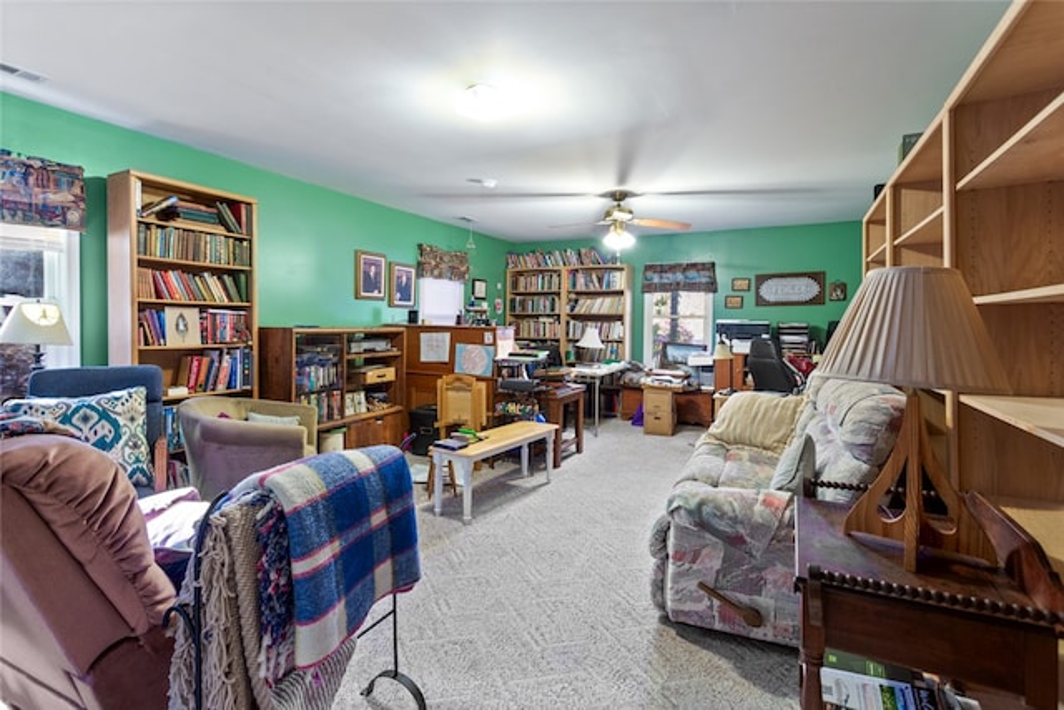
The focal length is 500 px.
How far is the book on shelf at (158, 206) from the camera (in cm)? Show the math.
Edges: (138, 214), (178, 198)
Actual size: about 26.5 cm
Size in the image = sqrt((178 - 138)^2 + (214 - 198)^2) = 43 px
Distance from the camera = focal length * actual size / size in the image = 500 * 26.5 / 43 = 308.1 cm
